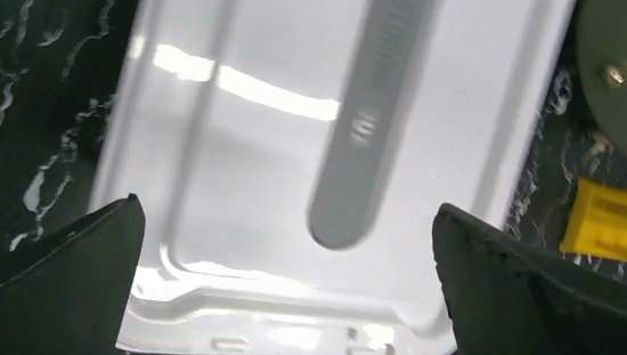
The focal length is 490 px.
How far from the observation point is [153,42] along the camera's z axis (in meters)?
0.181

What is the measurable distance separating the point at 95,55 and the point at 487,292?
0.950 ft

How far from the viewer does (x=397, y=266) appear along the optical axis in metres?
0.255

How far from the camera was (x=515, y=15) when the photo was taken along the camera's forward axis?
251 mm

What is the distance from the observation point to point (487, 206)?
0.272m

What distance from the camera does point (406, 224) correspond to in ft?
0.822

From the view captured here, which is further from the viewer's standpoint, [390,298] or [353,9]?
[390,298]

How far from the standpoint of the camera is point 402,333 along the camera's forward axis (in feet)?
0.877

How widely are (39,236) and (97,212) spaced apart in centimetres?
23.8

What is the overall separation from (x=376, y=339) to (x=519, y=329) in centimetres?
17.5

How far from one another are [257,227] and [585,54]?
15.16 inches

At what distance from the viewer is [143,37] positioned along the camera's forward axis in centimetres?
18.2

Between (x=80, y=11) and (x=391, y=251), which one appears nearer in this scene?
(x=391, y=251)

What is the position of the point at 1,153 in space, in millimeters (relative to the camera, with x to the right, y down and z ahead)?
(-198, -15, 302)

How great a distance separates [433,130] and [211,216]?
0.115m

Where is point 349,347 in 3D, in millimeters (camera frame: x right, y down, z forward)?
(18, 86, 256)

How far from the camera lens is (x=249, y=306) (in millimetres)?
225

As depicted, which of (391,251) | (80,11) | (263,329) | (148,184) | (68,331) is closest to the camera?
(68,331)

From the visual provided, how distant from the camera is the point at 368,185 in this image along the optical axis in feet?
0.774

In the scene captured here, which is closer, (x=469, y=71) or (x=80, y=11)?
(x=469, y=71)

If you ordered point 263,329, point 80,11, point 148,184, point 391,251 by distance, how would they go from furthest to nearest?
1. point 80,11
2. point 391,251
3. point 263,329
4. point 148,184

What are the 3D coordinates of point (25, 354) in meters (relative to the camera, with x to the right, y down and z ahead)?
(-0.050, 0.030, 0.084)

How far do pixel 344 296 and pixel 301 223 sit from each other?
1.84 inches
